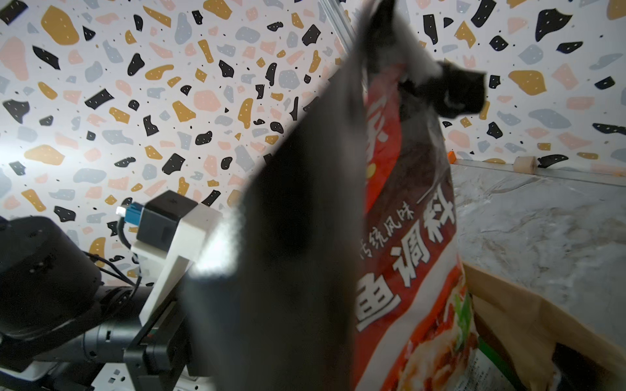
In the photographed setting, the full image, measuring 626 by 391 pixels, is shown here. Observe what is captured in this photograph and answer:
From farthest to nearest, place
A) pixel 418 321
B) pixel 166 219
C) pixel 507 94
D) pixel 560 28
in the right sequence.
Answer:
pixel 507 94 > pixel 560 28 > pixel 166 219 > pixel 418 321

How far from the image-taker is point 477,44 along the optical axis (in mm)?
420

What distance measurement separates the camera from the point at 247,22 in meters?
0.553

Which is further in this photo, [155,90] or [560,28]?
[155,90]

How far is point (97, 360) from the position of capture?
6.88 inches

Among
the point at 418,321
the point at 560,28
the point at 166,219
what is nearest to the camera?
the point at 418,321

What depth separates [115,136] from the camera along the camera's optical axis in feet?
1.674

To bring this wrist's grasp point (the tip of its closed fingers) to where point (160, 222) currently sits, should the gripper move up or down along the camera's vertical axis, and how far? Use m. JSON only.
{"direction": "up", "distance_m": 0.034}

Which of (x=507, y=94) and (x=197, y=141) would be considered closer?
(x=507, y=94)

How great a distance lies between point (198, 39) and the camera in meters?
0.528

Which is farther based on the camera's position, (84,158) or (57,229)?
(84,158)

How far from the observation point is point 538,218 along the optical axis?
406 millimetres

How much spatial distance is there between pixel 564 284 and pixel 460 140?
14.93 inches

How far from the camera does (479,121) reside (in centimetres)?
52.2

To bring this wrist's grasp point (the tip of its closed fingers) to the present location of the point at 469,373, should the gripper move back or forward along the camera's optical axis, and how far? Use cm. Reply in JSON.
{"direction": "back", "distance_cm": 2.9}

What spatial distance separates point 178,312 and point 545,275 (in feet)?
1.670

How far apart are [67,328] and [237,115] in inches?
20.51

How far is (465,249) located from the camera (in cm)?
45.0

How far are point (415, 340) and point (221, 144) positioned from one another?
59.6 cm

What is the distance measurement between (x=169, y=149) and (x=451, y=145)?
2.531ft

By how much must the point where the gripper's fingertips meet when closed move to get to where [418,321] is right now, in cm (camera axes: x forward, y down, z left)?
(0.2, 0.2, -4.8)

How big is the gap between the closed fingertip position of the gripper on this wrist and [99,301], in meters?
0.193

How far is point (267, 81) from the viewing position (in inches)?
23.60

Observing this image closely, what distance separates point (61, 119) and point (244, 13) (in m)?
0.468

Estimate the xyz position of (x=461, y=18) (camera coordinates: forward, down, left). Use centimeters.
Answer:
(41.1, -30.9, -28.8)

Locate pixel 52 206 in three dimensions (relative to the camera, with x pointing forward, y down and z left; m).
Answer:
(0.492, 0.026, 0.577)

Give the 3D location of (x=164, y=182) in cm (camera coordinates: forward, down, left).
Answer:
(56.4, -2.8, 37.2)
